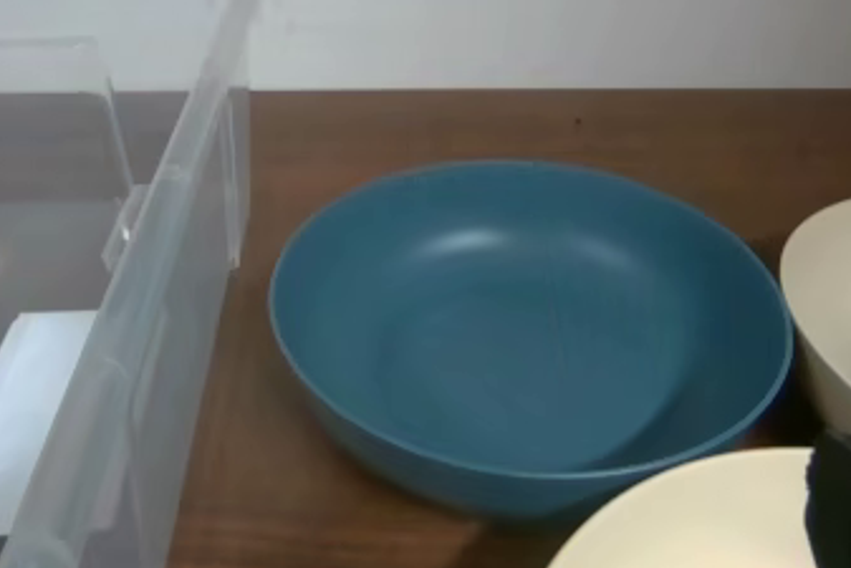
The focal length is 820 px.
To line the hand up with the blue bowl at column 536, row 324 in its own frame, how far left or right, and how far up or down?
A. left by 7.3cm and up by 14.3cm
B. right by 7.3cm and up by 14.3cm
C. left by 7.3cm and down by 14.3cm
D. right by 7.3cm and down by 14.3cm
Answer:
D
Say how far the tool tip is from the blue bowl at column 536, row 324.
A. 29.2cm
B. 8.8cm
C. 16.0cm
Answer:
A
